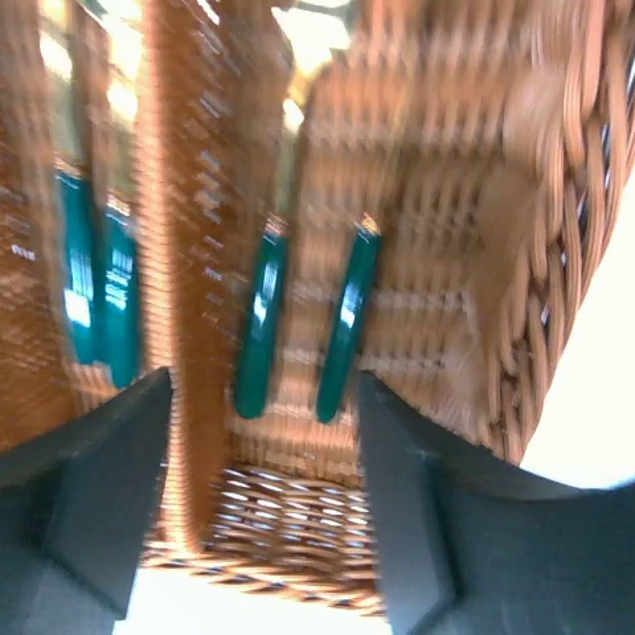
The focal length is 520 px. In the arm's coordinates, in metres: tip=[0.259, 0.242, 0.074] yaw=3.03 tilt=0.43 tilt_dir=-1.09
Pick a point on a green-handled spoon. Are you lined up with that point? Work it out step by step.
Green-handled spoon: pixel (316, 27)
Going straight down, the gripper lands at: (302, 300)
Offset right in the picture ~ 0.003 m
Offset up in the picture ~ 0.089 m
Picture right, in the arm's axes = (cos(yaw), sin(yaw)) = (cos(3.03), sin(3.03)) = (-0.994, 0.111)
Picture up, in the arm's axes = (-sin(yaw), cos(yaw)) = (-0.111, -0.994)
Move = offset right * picture right + offset up * picture up = 0.003 * (-0.994, 0.111) + 0.089 * (-0.111, -0.994) = (-0.013, -0.088) m
Target = tip + move = (0.259, 0.242) + (-0.013, -0.088) = (0.246, 0.154) m
Distance to move = sqrt((-0.013)**2 + (-0.088)**2) = 0.089 m
Lined up (within 0.02 m)? 0.089 >= 0.02, so no
